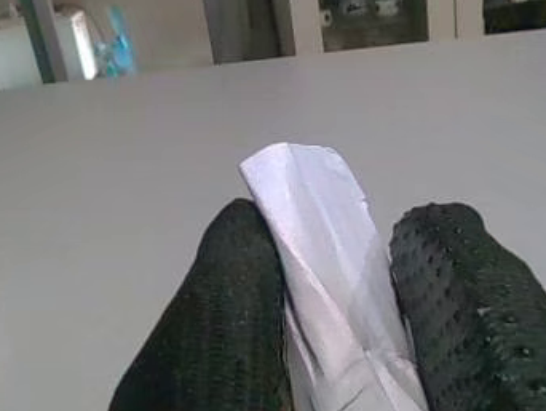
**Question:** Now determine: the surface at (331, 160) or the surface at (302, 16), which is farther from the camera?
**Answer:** The surface at (302, 16).

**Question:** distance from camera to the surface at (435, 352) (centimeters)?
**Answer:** 7.1 centimeters.

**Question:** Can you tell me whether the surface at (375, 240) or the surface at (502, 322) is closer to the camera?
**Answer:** The surface at (502, 322).

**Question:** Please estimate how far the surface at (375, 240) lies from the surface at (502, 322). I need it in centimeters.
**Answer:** 3.5 centimeters.

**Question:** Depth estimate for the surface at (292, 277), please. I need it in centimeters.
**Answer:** 8.4 centimeters.

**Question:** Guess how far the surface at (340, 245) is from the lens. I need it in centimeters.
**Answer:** 9.1 centimeters.

